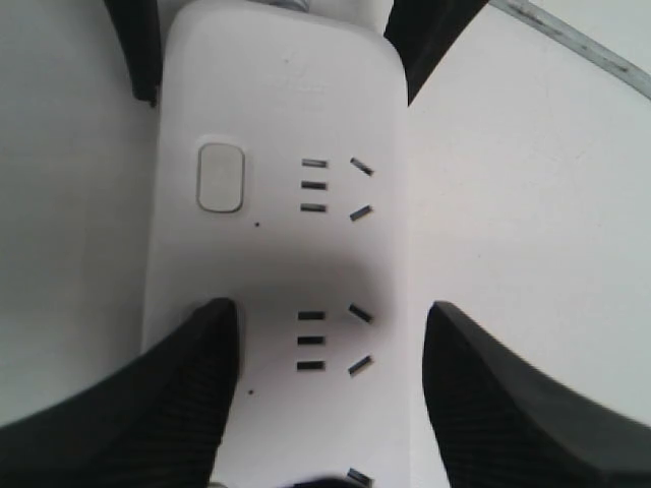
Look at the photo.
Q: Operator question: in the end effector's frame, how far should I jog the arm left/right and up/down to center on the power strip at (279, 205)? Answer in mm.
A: 13 mm to the left / 31 mm up
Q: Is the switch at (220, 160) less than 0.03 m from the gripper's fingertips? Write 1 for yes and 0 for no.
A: 0
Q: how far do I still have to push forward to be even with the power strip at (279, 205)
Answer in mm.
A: about 26 mm
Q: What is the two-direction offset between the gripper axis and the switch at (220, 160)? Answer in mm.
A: 28 mm to the left / 44 mm up
